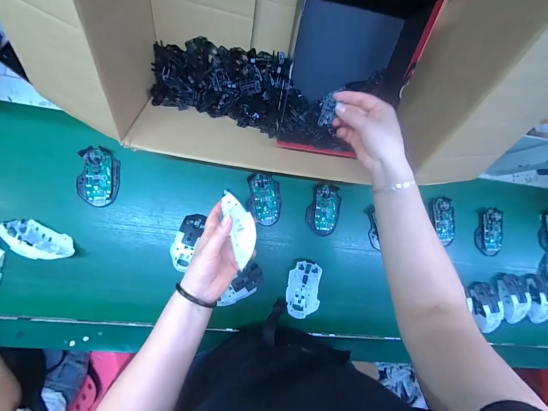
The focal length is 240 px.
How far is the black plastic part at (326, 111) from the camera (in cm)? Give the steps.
Edges: (332, 92), (325, 126)
Physical size: about 5.2 cm
Size in the image = sqrt((332 - 325)^2 + (126 - 92)^2) = 35 px
Depth = focal length * physical size / size in the image = 240 * 5.2 / 35 = 35.7 cm
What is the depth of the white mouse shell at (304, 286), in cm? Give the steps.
Edges: (305, 260), (301, 319)
Physical size: about 12.5 cm
Size in the image = sqrt((305 - 301)^2 + (319 - 260)^2) = 59 px
Depth = focal length * physical size / size in the image = 240 * 12.5 / 59 = 50.8 cm
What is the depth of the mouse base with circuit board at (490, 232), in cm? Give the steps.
Edges: (489, 207), (488, 256)
Physical size: about 12.1 cm
Size in the image = sqrt((489 - 488)^2 + (256 - 207)^2) = 49 px
Depth = focal length * physical size / size in the image = 240 * 12.1 / 49 = 59.3 cm
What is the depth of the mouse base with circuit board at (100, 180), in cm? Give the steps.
Edges: (98, 145), (99, 207)
Physical size: about 12.2 cm
Size in the image = sqrt((99 - 98)^2 + (207 - 145)^2) = 62 px
Depth = focal length * physical size / size in the image = 240 * 12.2 / 62 = 47.2 cm
